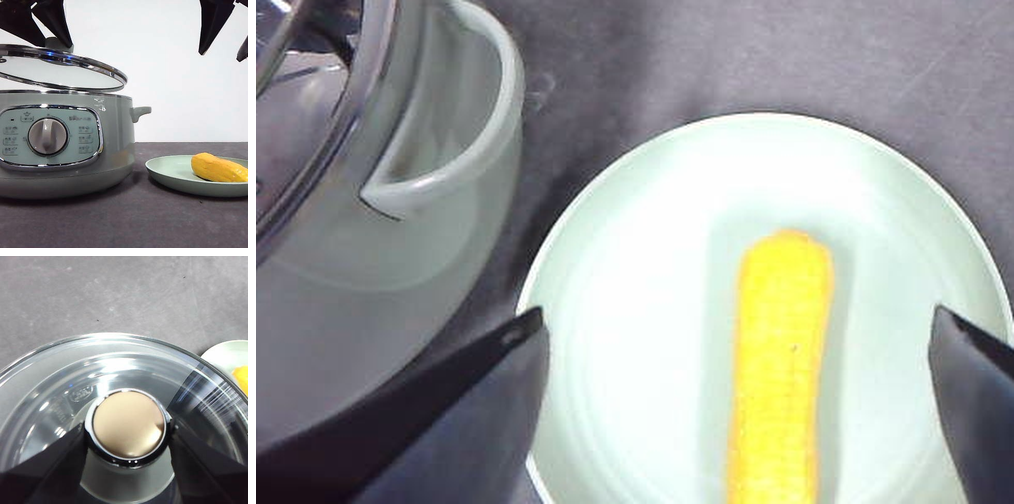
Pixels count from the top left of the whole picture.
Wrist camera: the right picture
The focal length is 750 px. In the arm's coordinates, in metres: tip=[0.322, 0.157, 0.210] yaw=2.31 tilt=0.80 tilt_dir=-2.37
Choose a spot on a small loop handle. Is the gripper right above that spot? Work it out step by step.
Small loop handle: at (444, 107)
Spot straight below the gripper: (748, 428)
Gap right in the picture ~ -0.101 m
Gap up in the picture ~ 0.092 m
Picture right, in the arm's axes = (cos(yaw), sin(yaw)) = (cos(2.31), sin(2.31)) = (-0.674, 0.739)
Picture up, in the arm's axes = (-sin(yaw), cos(yaw)) = (-0.739, -0.674)
Move = gap right * picture right + gap up * picture up = -0.101 * (-0.674, 0.739) + 0.092 * (-0.739, -0.674) = (0.000, -0.137) m
Goal = tip + move = (0.322, 0.157) + (0.000, -0.137) = (0.322, 0.020) m
Length of the move = sqrt(0.000**2 + (-0.137)**2) = 0.137 m
Lined up (within 0.02 m)? 0.137 >= 0.02, so no
